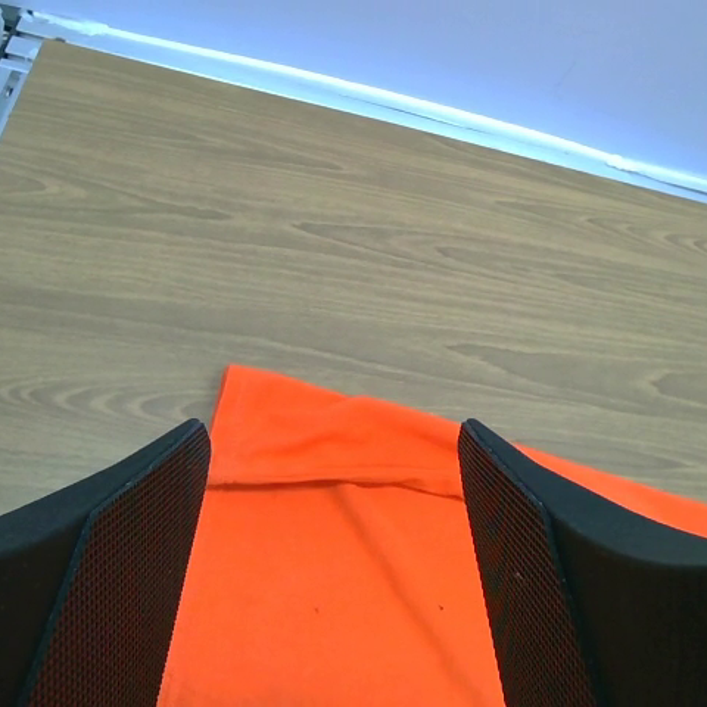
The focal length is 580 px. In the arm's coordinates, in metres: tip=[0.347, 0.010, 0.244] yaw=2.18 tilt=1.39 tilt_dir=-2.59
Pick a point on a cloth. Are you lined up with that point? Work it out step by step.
Cloth: at (332, 588)
Going straight down, the gripper lands at: (247, 564)
Offset right in the picture ~ 0.053 m
Offset up in the picture ~ -0.013 m
Picture right, in the arm's axes = (cos(yaw), sin(yaw)) = (cos(2.18), sin(2.18)) = (-0.572, 0.820)
Picture up, in the arm's axes = (-sin(yaw), cos(yaw)) = (-0.820, -0.572)
Move = offset right * picture right + offset up * picture up = 0.053 * (-0.572, 0.820) + (-0.013) * (-0.820, -0.572) = (-0.020, 0.051) m
Goal = tip + move = (0.347, 0.010) + (-0.020, 0.051) = (0.327, 0.061) m
Distance to move = sqrt((-0.020)**2 + 0.051**2) = 0.055 m
Lined up (within 0.02 m)? 0.055 >= 0.02, so no
